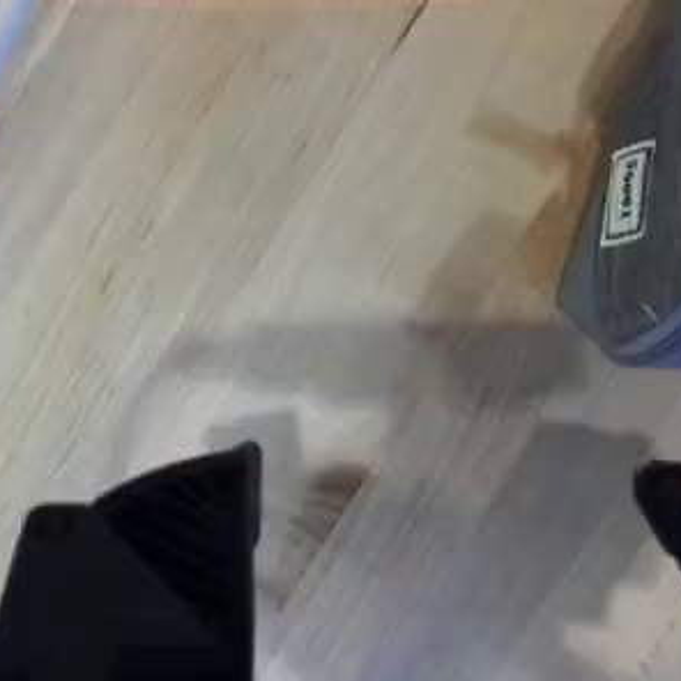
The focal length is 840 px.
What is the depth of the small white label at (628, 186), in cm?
32.9
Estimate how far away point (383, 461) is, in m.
0.363
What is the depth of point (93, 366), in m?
0.382
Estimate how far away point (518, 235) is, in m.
0.359
